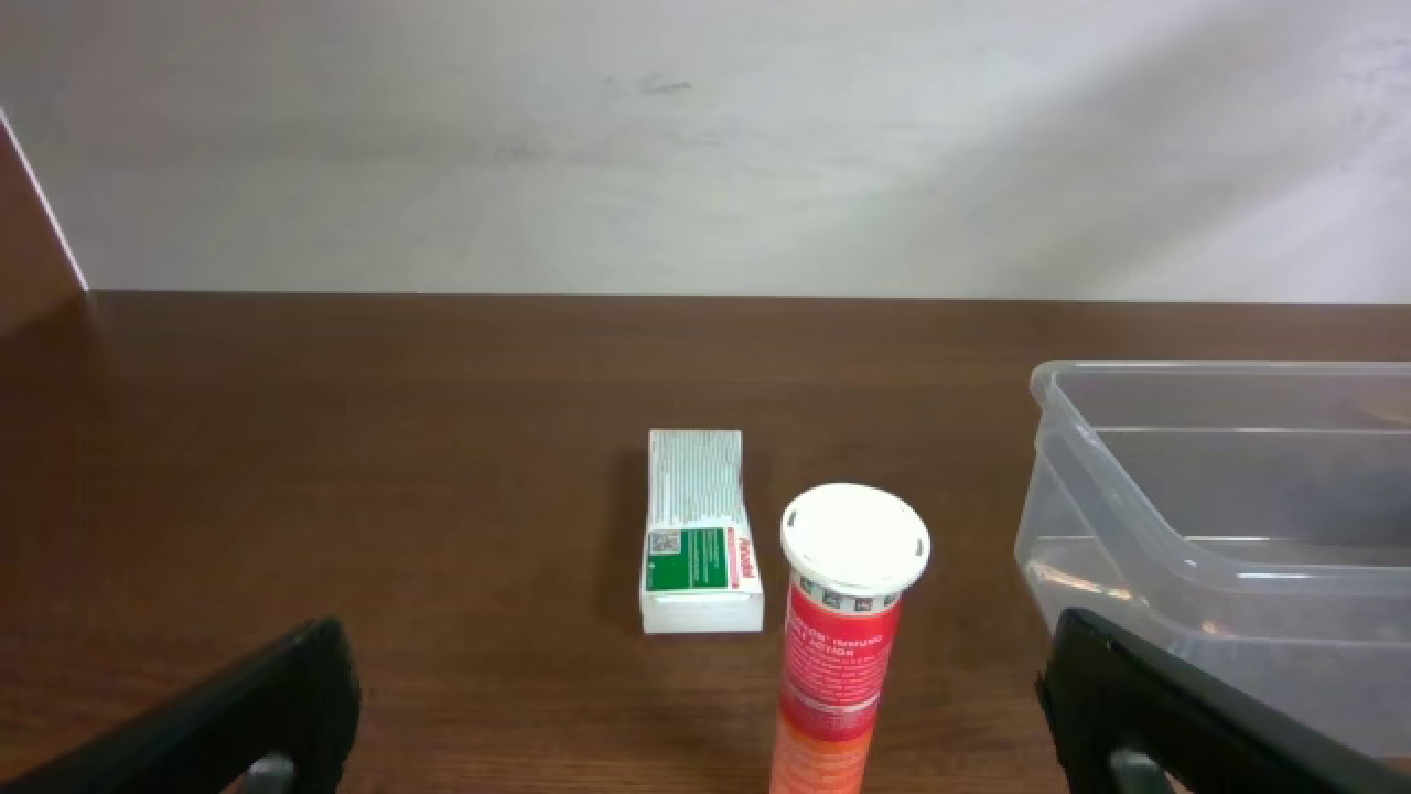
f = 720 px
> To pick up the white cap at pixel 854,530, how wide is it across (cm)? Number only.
3.3
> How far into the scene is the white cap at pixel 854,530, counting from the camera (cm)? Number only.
16.4
